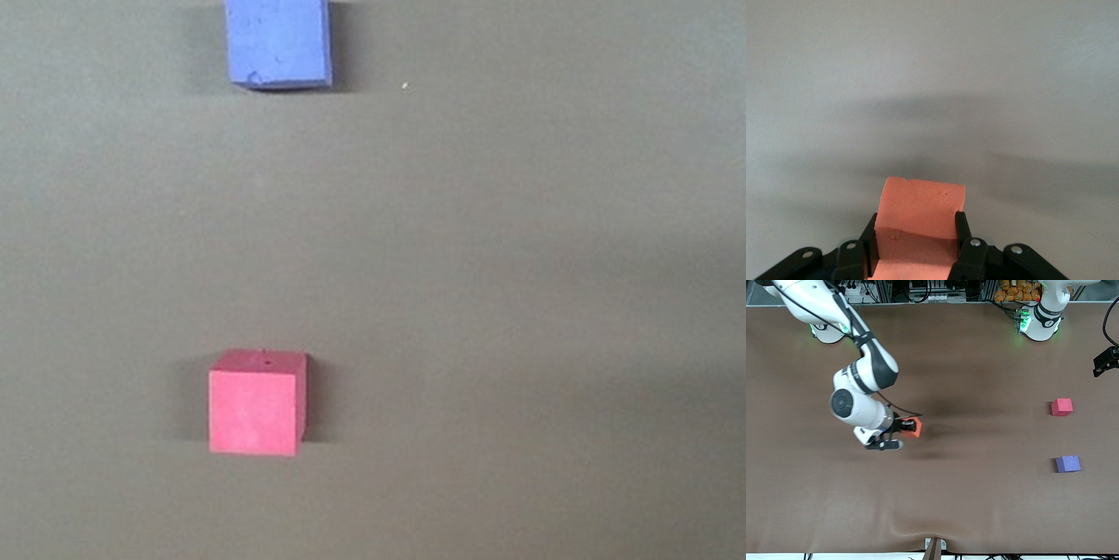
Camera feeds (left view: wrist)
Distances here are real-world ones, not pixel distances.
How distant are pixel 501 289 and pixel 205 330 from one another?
221 millimetres

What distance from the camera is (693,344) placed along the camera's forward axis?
0.61m

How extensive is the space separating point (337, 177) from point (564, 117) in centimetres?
16.6

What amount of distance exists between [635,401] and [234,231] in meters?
0.32

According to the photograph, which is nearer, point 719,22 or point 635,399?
point 719,22

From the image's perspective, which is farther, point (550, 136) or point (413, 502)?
point (413, 502)

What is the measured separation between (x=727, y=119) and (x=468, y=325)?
23.4 cm

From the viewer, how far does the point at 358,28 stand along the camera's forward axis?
58.8 centimetres

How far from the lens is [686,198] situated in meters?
0.60

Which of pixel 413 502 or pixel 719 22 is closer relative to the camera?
pixel 719 22

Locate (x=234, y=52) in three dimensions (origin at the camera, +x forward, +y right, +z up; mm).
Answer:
(533, -87, 143)

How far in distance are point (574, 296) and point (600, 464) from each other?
13.3 cm

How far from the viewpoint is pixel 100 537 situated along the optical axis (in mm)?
652

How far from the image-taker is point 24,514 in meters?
0.65

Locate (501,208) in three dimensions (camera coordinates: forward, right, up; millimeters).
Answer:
(604, 93, 52)

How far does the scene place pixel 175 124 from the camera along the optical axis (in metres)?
0.60

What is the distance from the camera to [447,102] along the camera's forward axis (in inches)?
23.38

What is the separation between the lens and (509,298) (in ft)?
2.01

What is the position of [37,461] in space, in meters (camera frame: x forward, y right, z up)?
(0.644, -0.259, -0.141)

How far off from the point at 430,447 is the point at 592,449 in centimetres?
12.3

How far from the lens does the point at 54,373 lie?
633mm
